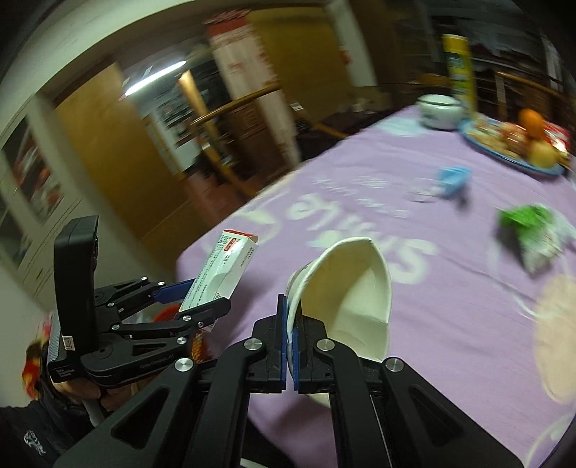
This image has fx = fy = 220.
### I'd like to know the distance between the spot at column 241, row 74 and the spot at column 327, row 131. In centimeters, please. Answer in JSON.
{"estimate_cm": 101.0}

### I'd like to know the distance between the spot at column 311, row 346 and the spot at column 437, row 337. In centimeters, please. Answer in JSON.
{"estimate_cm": 15.7}

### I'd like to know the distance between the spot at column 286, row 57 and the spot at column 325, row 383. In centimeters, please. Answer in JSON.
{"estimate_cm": 221.6}

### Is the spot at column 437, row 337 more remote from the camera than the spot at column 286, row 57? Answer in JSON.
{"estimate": false}

